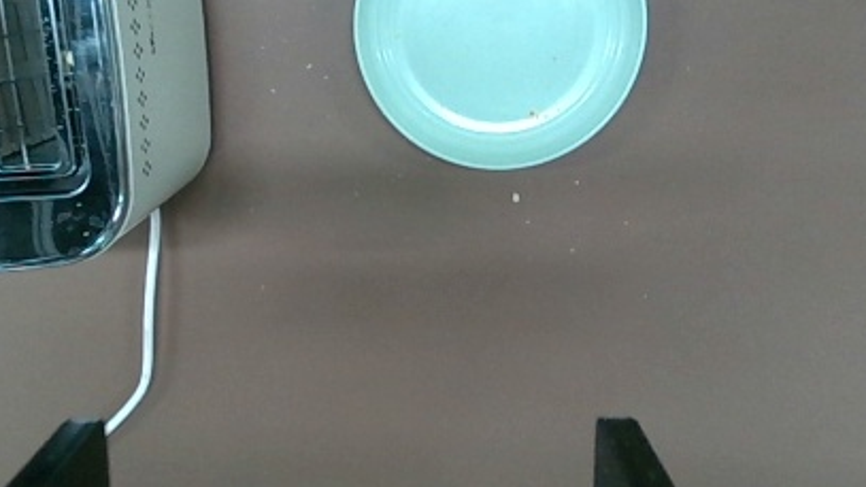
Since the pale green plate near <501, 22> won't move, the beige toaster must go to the right in the image to meet it.
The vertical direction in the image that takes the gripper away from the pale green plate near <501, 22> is down.
